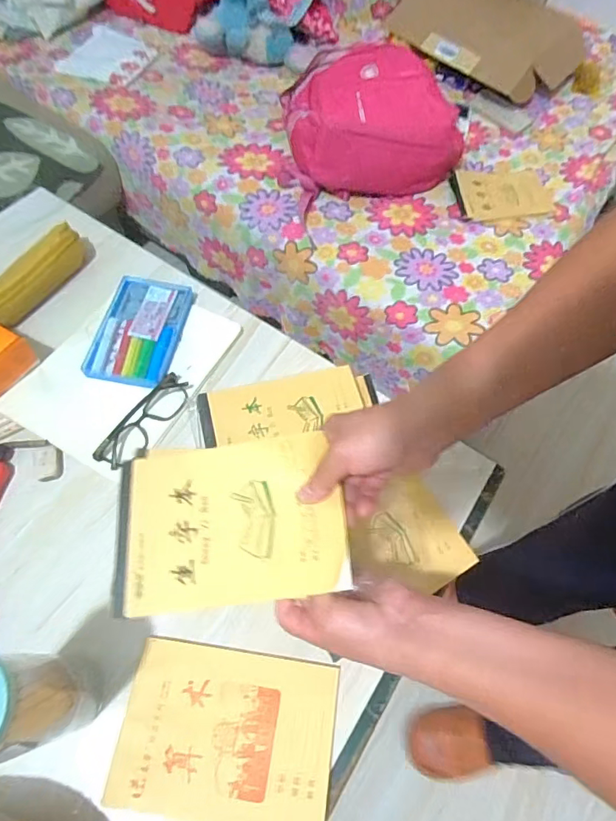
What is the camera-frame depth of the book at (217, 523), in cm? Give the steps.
Opposite edges: (117, 537), (344, 510)
Actual size across the line of sight ≈ 18.5 cm
Apparent size = √((344 - 117)² + (537 - 510)²) = 229 px
Focal length ≈ 470 px
Depth = focal length × actual size / apparent size = 470 × 18.5 / 229 = 38.0 cm
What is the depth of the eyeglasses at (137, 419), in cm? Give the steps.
Opposite edges: (186, 381), (109, 467)
Actual size across the line of sight ≈ 13.6 cm
Apparent size = √((186 - 109)² + (467 - 381)²) = 115 px
Depth = focal length × actual size / apparent size = 470 × 13.6 / 115 = 55.6 cm
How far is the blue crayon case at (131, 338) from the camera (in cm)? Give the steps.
Opposite edges: (159, 282), (119, 383)
Actual size across the line of sight ≈ 14.1 cm
Apparent size = √((159 - 119)² + (383 - 282)²) = 109 px
Depth = focal length × actual size / apparent size = 470 × 14.1 / 109 = 60.8 cm
